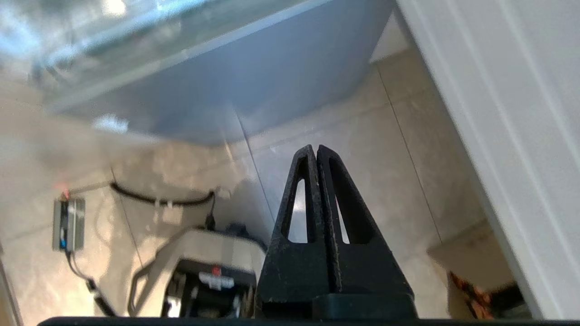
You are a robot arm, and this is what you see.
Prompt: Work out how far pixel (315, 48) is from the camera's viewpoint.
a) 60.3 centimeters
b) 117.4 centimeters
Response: a)

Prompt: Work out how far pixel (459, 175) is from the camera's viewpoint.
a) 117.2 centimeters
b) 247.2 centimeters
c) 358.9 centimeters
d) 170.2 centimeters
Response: a)

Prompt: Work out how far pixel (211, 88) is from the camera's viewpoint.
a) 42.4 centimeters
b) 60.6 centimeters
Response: b)

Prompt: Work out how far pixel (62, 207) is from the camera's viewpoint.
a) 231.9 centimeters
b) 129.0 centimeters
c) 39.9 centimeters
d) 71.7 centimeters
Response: b)

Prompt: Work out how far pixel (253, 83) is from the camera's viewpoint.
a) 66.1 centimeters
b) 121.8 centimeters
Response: a)

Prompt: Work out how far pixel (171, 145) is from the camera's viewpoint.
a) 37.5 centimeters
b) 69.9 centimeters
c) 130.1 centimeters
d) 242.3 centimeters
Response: c)

